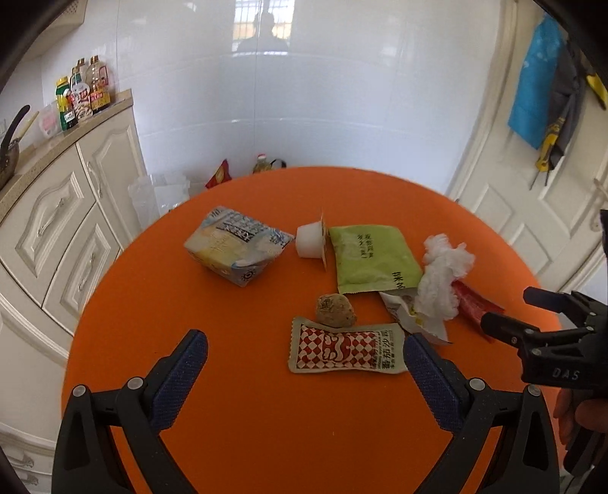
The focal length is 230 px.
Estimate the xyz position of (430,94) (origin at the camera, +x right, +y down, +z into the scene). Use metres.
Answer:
(0.608, -0.764, 0.816)

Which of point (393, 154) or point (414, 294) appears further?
point (393, 154)

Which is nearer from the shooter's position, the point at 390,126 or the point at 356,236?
the point at 356,236

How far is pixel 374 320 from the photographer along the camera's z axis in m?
0.213

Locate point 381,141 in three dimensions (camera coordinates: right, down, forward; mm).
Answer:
(394, -569, 1048)

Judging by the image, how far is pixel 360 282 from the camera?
239mm

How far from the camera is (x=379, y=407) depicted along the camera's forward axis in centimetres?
15.9

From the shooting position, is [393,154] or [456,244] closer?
[456,244]

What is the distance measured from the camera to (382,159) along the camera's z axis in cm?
111.9

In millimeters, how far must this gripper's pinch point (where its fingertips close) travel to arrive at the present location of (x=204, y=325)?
130

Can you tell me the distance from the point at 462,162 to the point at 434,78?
50.1cm

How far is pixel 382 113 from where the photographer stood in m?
0.940

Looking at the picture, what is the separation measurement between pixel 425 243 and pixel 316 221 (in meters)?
0.147

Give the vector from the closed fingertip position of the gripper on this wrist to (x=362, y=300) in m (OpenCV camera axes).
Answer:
(0.060, 0.011, 0.099)

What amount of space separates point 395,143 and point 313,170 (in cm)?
86.3

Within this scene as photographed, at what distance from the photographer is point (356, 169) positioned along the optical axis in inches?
16.96

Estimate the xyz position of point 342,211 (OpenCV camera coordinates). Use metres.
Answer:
(0.057, -0.061, 0.332)

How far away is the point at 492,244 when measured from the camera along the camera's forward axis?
0.947 feet

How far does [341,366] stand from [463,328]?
13.9 centimetres

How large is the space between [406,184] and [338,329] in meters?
0.317

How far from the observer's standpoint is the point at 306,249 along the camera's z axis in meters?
0.267

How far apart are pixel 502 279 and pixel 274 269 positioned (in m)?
0.311

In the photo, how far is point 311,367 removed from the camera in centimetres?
18.3

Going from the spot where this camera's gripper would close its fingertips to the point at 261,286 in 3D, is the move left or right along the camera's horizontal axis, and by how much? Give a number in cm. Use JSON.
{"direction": "left", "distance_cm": 4.3}

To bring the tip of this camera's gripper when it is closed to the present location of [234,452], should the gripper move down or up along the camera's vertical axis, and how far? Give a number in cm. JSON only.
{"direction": "down", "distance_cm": 12.1}
